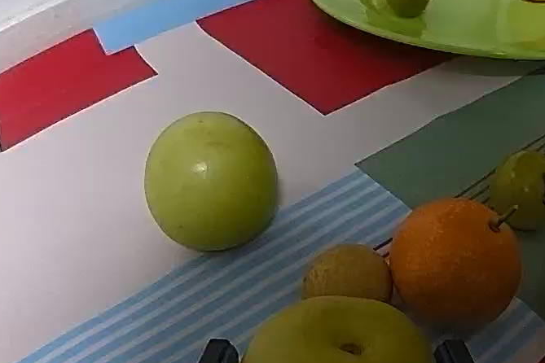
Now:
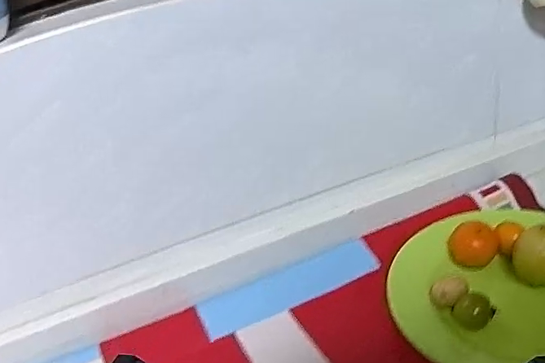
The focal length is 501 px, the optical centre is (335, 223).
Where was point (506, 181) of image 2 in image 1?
out of view
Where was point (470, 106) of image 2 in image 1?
out of view
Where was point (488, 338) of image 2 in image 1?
[427, 21]
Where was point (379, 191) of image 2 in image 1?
out of view
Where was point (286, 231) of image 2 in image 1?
out of view
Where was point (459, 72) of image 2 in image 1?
out of view
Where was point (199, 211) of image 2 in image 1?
out of view
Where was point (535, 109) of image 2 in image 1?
out of view
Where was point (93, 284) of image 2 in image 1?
out of view
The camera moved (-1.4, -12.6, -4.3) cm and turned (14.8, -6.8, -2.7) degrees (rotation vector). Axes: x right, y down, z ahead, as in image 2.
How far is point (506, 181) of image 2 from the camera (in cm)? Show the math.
Match in image 1: out of view, so can't triangulate
Estimated depth ≈ 50.2 cm
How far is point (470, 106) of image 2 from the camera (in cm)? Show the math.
Match in image 1: out of view, so can't triangulate
Estimated depth ≈ 48.9 cm
